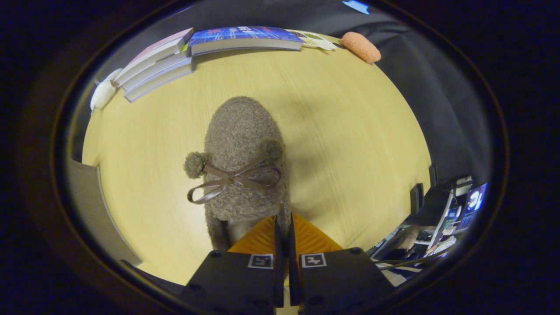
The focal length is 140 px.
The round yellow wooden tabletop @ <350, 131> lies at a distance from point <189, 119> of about 10.0 inches.
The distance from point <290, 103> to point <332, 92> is 3.9 inches.
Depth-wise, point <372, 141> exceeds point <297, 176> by 1.6 inches.
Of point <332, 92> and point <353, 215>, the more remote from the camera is point <332, 92>.
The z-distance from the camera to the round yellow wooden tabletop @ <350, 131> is 8.4 inches.
